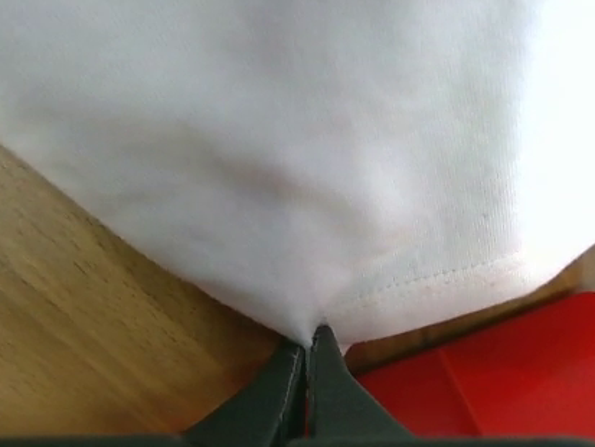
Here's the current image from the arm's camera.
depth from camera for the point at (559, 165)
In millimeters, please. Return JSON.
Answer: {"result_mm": 128}
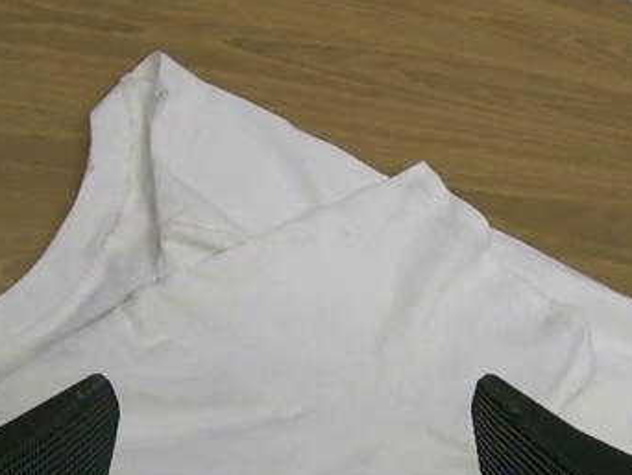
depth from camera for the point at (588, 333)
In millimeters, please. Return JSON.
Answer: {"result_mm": 425}
